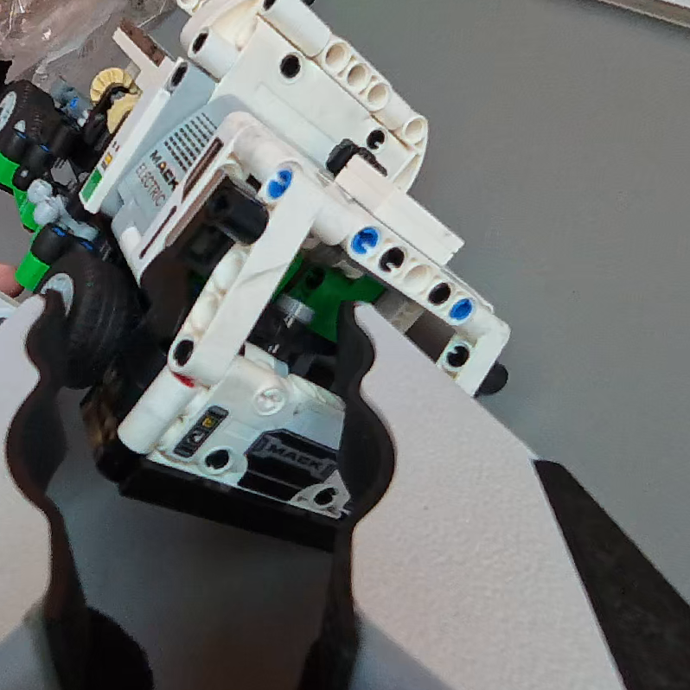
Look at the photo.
Q: Please report the distance between the lens and pixel (294,357). Answer in cm. Round it. Format: JSON
A: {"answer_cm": 14}
Q: Using depth, how far is pixel (458,481) from pixel (362,565)? Answer in cm. Round it. Format: JSON
A: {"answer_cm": 2}
Q: Which one is closer up, pixel (144,553) or pixel (227,357)? Format: JSON
A: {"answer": "pixel (227,357)"}
Q: Depth of pixel (37,567) from the viewer? Answer in cm. Round it. Format: JSON
A: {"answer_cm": 7}
Q: Determine whether pixel (464,264) is positioned at a distance of less than 10 cm from the camera. Format: JSON
A: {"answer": false}
